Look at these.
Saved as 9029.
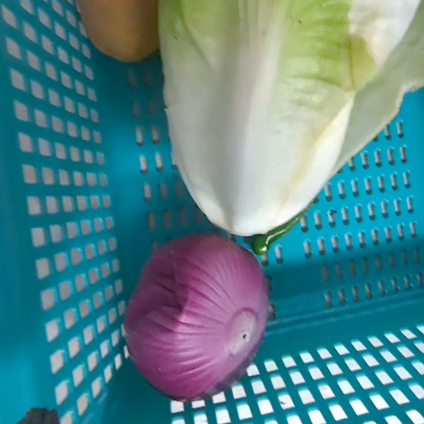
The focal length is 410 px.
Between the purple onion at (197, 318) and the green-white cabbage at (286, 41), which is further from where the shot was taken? the purple onion
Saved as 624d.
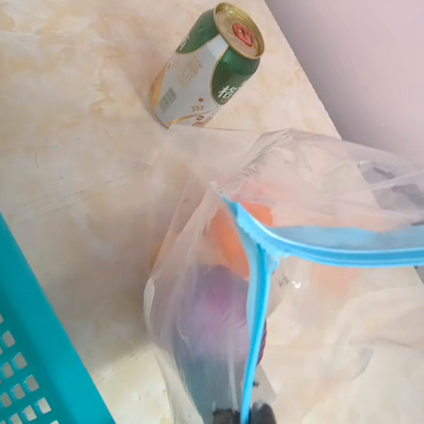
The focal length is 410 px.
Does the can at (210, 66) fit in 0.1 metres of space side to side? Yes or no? yes
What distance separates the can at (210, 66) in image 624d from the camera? ~0.346 metres
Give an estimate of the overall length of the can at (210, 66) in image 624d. ~0.119 metres
